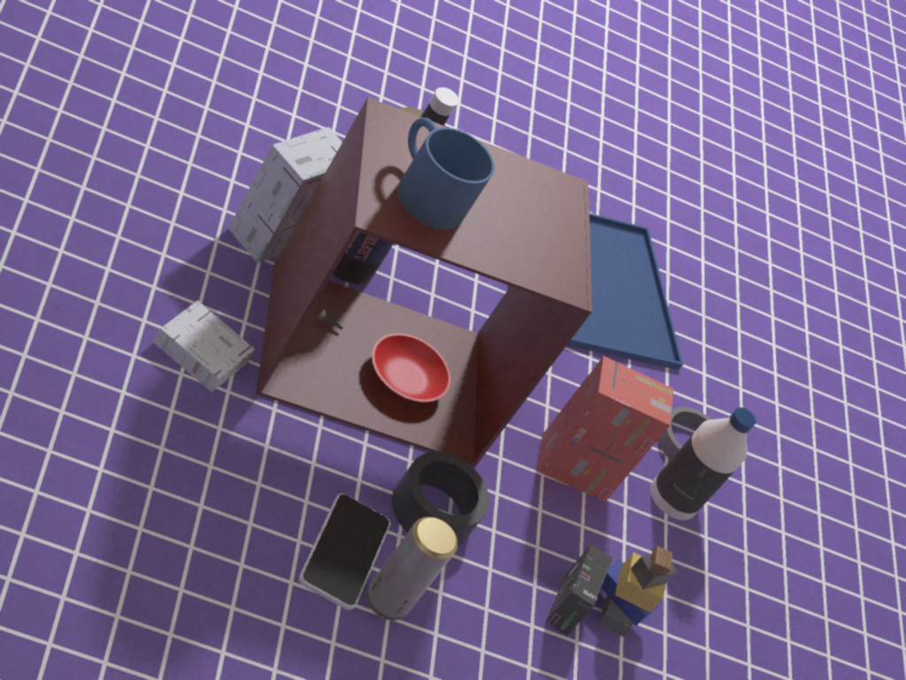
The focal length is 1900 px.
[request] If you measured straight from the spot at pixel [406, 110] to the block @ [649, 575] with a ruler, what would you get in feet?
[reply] Around 2.4 ft.
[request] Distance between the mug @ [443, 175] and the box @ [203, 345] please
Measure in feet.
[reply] Close to 1.2 ft.
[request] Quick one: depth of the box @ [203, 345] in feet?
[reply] It's 7.2 ft away.
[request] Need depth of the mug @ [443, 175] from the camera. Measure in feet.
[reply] Somewhere near 6.7 ft.
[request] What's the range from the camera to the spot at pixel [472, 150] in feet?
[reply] Roughly 6.9 ft.
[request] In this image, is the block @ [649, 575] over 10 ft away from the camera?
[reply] No
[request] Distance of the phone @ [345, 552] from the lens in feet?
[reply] It's about 7.0 ft away.
